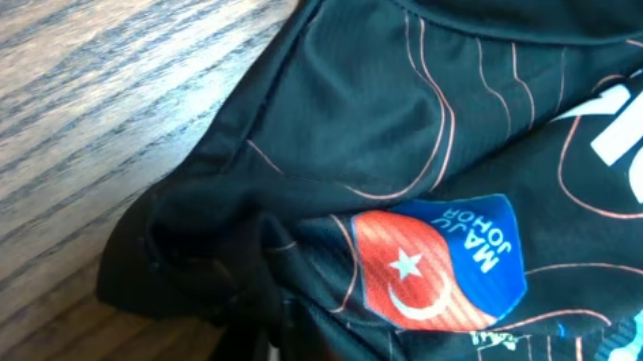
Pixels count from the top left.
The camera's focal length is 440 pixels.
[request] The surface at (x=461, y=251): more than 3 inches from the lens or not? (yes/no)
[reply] Yes.
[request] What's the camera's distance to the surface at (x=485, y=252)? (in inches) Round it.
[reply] 4
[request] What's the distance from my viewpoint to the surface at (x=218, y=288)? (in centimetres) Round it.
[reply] 10
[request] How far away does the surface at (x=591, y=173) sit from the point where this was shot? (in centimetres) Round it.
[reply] 11
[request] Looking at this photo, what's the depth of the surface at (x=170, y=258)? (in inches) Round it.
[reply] 4
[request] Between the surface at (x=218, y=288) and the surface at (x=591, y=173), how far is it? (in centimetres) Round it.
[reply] 9
